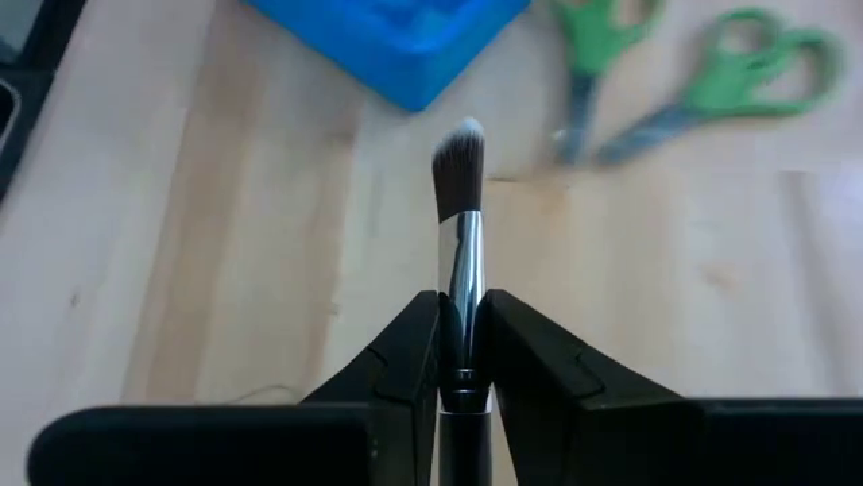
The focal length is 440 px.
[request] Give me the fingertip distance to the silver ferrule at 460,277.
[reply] It's 0.014 m.
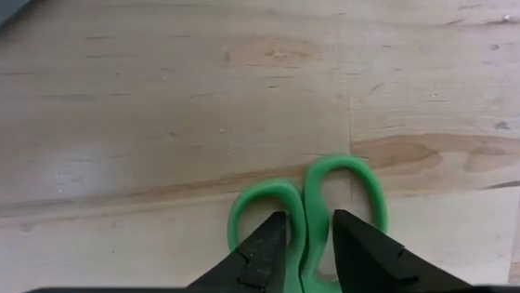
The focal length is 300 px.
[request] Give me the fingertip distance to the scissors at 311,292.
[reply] It's 0.030 m.
